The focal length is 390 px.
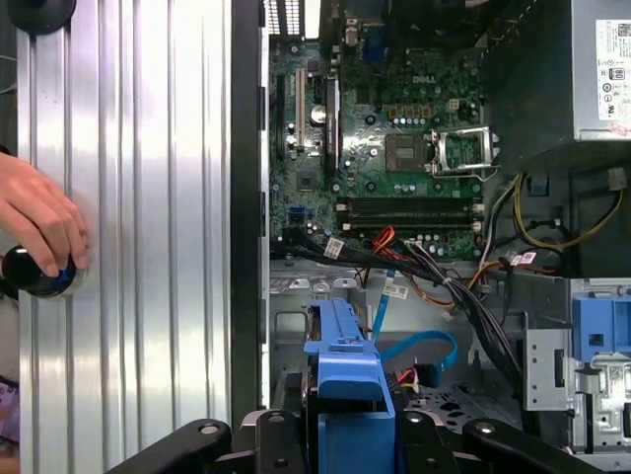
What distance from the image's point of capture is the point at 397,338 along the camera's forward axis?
0.45 meters

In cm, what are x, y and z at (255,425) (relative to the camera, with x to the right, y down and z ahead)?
(-1.8, 5.7, 12.1)

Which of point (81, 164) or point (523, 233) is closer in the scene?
point (523, 233)

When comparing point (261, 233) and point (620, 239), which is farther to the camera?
point (620, 239)

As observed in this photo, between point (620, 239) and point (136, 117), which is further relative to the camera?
point (136, 117)

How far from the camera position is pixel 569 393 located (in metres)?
0.29

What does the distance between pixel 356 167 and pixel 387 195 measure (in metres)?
0.05

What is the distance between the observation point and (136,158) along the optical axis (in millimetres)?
451

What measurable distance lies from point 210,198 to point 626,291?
15.63 inches

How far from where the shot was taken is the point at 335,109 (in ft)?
1.21

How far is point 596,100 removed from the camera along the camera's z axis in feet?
0.98

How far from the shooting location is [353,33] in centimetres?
41.6

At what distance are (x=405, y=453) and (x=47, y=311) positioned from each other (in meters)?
0.48

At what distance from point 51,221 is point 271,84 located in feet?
0.88

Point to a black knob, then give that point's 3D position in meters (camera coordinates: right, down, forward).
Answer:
[30, 272], at (-0.289, 0.031, 0.395)

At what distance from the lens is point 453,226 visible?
0.43 m

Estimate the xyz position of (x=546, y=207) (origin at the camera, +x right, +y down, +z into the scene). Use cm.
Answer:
(27.0, -3.9, 44.9)

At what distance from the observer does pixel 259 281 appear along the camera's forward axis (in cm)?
27.7
